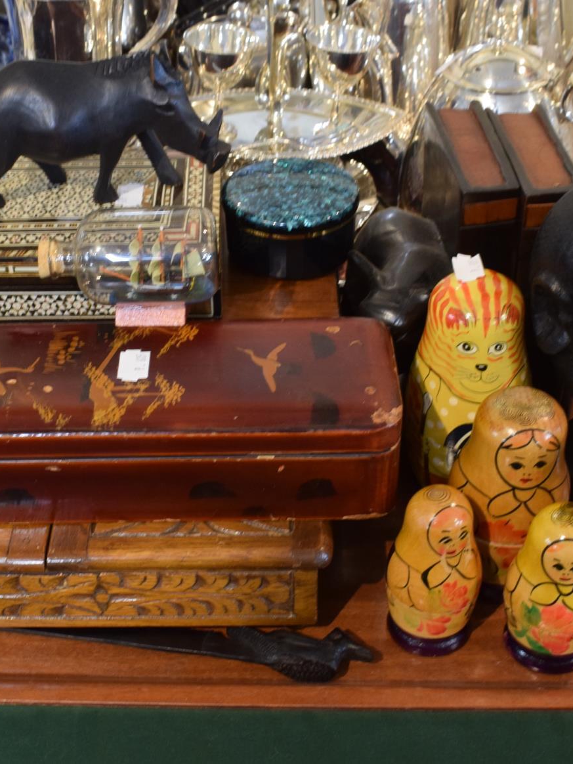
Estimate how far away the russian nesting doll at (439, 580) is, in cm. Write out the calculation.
Opposite edges: (434, 484), (434, 655)
True span ≈ 10.8 cm
Span in pixels = 655 - 484 = 171 px
Focal length ≈ 930 px
Distance from the camera = focal length · true span / span in pixels = 930 · 10.8 / 171 = 58.7 cm
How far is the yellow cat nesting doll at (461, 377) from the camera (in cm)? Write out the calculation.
Opposite edges: (488, 268), (429, 484)
True span ≈ 15.4 cm
Span in pixels = √((488 - 429)² + (484 - 268)²) = 224 px
Distance from the camera = focal length · true span / span in pixels = 930 · 15.4 / 224 = 63.9 cm
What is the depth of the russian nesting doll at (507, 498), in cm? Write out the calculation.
Opposite edges: (500, 390), (500, 587)
True span ≈ 12.6 cm
Span in pixels = 587 - 390 = 197 px
Distance from the camera = focal length · true span / span in pixels = 930 · 12.6 / 197 = 59.5 cm
